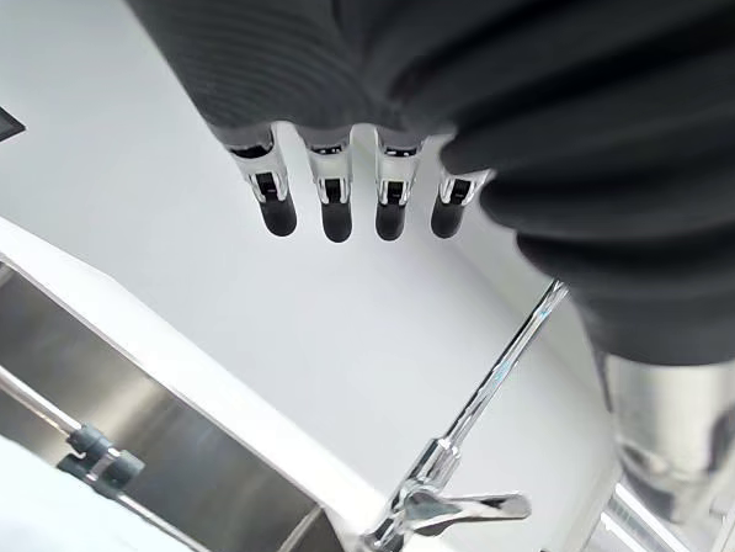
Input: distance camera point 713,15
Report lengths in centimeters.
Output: approximately 4.5 cm
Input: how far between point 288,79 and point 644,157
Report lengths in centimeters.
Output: approximately 6.6 cm
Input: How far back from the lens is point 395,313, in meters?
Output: approximately 1.294 m
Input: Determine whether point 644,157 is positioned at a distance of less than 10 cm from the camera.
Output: yes
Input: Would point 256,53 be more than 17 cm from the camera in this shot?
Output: no
